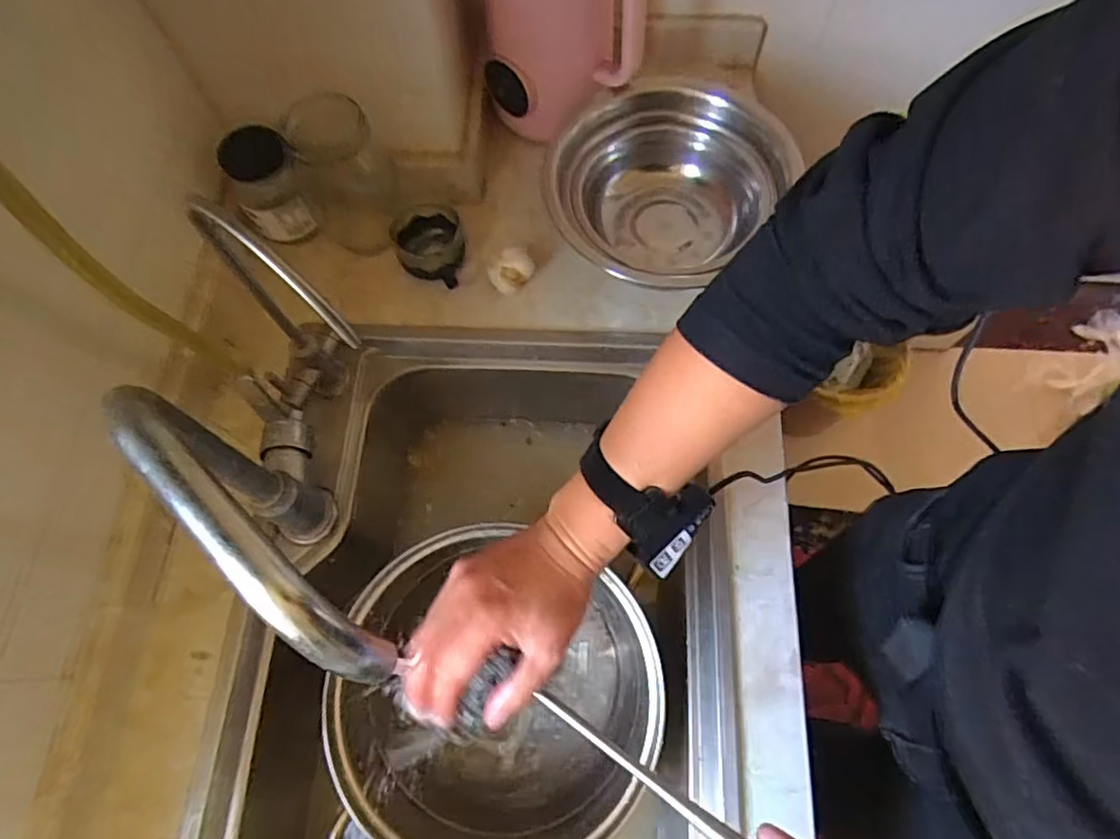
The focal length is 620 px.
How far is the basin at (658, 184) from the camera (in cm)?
67.3
